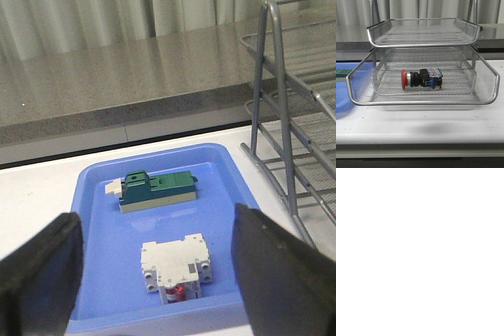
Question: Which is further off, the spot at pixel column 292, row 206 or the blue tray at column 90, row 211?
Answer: the blue tray at column 90, row 211

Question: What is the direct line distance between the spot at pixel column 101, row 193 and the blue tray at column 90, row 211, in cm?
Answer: approx. 5.2 cm

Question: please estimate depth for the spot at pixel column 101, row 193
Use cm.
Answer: approx. 59.3 cm

